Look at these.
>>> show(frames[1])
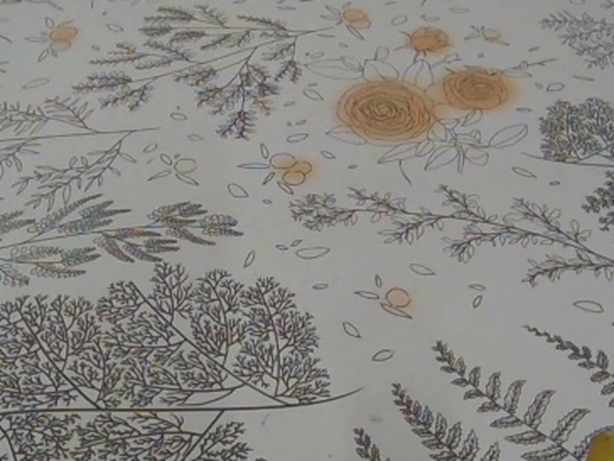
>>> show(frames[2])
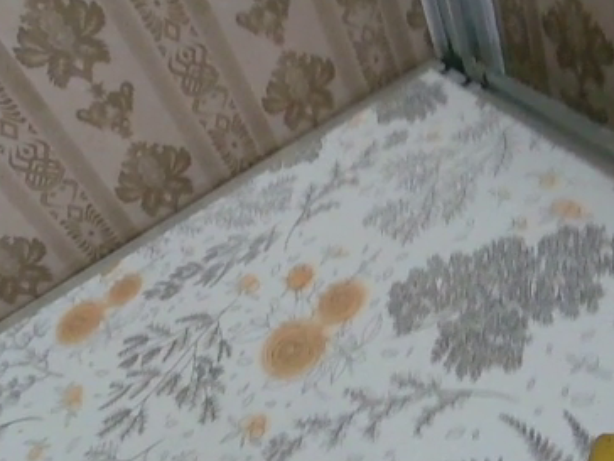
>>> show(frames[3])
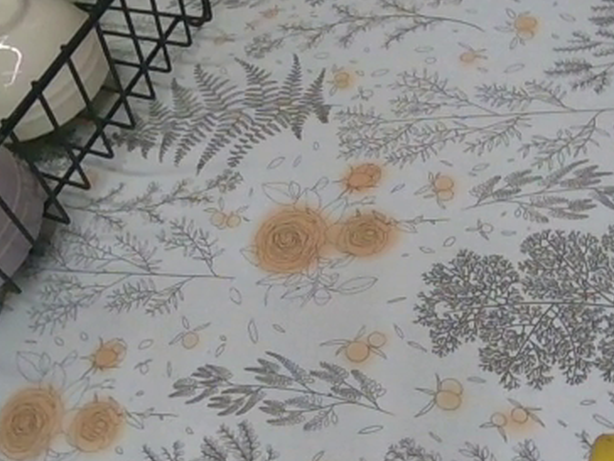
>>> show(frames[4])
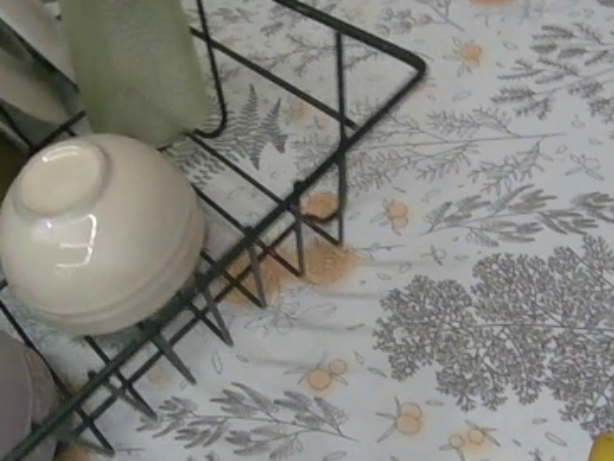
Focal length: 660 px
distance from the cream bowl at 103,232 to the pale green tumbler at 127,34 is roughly 11.6 centimeters
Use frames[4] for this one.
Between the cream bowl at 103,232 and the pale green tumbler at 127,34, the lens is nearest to the cream bowl.
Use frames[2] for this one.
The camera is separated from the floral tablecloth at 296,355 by 39.2 centimeters.
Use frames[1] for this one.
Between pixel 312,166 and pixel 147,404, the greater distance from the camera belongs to pixel 312,166.
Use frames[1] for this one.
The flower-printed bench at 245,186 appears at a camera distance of 24.2 centimeters.
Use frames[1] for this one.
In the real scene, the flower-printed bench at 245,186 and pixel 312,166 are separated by 2.7 centimeters, point to point.
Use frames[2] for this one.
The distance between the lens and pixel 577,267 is 36.9 centimeters.
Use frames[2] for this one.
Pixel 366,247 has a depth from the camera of 43.3 centimeters.
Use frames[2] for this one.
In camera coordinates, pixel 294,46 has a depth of 53.1 centimeters.
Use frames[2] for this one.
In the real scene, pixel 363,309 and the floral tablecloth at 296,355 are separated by 4.8 centimeters, point to point.
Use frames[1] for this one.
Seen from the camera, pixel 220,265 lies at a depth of 21.7 centimeters.
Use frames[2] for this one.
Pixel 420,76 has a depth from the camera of 54.4 centimeters.
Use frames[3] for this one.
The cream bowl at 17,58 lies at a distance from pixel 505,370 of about 33.3 centimeters.
